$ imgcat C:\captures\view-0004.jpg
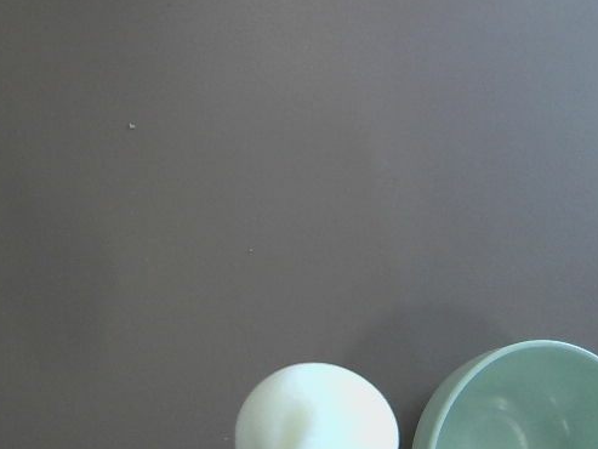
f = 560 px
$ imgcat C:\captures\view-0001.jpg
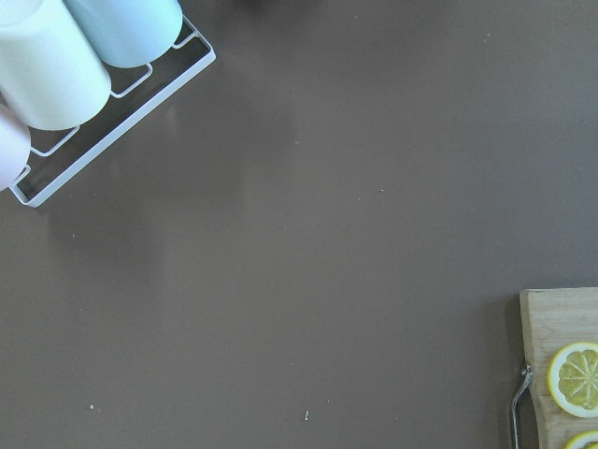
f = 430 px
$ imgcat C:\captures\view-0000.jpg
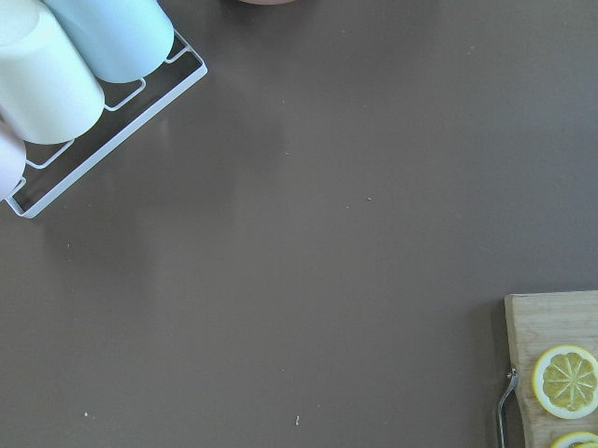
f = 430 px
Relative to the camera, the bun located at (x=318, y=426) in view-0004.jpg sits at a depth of 12.0 cm.
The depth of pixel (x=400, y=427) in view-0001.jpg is 36.3 cm.
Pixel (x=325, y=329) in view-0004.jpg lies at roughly 31.7 cm from the camera.
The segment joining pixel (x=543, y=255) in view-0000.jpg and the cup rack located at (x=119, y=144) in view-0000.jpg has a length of 40.9 cm.
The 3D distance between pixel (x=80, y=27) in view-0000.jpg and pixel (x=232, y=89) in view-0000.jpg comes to 15.4 cm.
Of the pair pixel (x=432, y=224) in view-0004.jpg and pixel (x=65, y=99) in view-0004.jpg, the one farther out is pixel (x=432, y=224) in view-0004.jpg.
